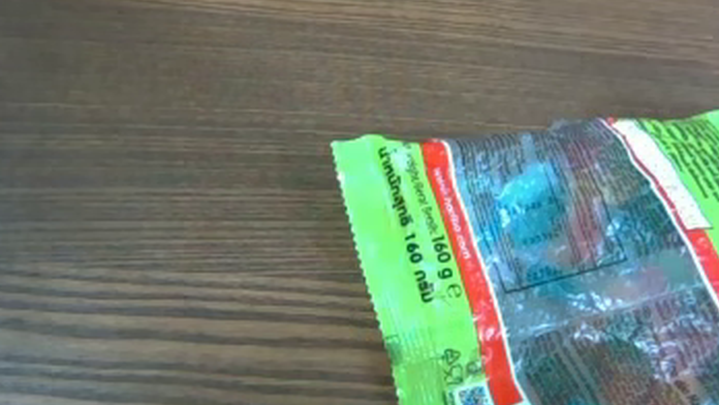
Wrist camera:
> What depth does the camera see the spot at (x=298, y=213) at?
9.2 inches.
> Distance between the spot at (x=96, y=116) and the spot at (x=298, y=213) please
3.2 inches.
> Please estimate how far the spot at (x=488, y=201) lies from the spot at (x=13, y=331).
6.0 inches.
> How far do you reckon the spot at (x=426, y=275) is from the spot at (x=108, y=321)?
3.9 inches.
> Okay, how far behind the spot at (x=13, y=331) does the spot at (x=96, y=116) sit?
1.8 inches.
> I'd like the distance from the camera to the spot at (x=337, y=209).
9.3 inches.
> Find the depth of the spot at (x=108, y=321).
7.9 inches.
